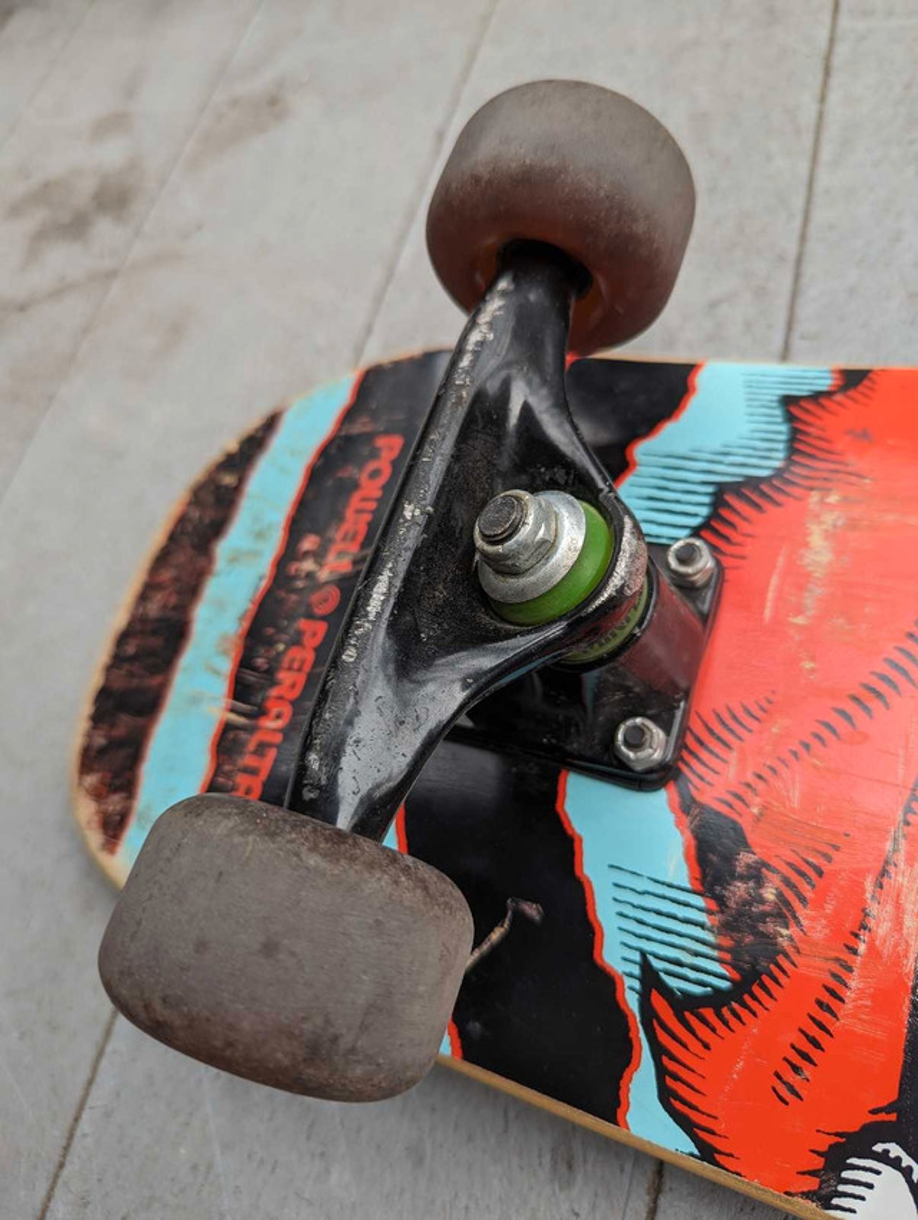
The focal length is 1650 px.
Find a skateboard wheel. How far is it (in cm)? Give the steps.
Position in the image: (286, 950)
Edge pixels: (119, 899), (452, 1002)
Size in pixels = sqrt((452 - 119)^2 + (1002 - 899)^2) = 349 px
Physical size: about 5.6 cm
Distance = focal length * physical size / size in pixels = 1650 * 5.6 / 349 = 26.5 cm
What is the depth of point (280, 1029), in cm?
25.9
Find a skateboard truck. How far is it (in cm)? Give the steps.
Position in the image: (443, 635)
Edge pixels: (264, 1080), (651, 118)
Size in pixels = sqrt((651 - 264)^2 + (1080 - 118)^2) = 1037 px
Physical size: about 18.9 cm
Distance = focal length * physical size / size in pixels = 1650 * 18.9 / 1037 = 30.1 cm
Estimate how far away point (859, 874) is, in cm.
32.9
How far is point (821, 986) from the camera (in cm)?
32.6
